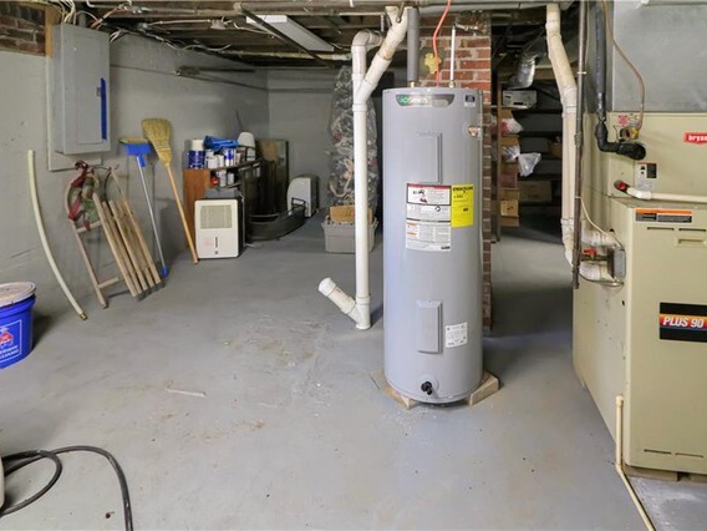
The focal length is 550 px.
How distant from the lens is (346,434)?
8.05 ft

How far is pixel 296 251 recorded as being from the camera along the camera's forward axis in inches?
241

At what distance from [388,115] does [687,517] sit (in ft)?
6.46

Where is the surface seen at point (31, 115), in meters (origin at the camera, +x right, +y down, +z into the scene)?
(-2.22, -1.03, 3.72)

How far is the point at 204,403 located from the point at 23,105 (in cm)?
248

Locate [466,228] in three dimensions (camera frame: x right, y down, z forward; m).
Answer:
(0.51, -0.17, 2.50)

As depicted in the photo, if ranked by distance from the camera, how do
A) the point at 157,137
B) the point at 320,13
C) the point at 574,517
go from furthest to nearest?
the point at 157,137, the point at 320,13, the point at 574,517

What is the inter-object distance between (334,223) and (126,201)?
7.37 ft

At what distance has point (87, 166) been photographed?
418 cm

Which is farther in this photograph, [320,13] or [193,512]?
[320,13]

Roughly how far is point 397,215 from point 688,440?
4.83ft

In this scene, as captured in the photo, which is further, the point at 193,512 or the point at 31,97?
the point at 31,97

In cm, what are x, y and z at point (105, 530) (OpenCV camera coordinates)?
(-85, 91, 186)

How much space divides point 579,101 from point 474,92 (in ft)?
1.50

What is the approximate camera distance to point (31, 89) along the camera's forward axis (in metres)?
3.70

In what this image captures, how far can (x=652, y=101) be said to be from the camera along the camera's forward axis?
2330mm

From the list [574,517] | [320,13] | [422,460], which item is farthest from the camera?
[320,13]

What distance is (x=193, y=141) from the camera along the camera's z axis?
6.02m

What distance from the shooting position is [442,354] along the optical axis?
259 cm

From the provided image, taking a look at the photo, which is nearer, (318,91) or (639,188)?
(639,188)

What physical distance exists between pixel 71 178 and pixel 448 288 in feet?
10.4

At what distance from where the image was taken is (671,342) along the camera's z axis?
6.75 feet

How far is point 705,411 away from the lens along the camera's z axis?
2064 millimetres
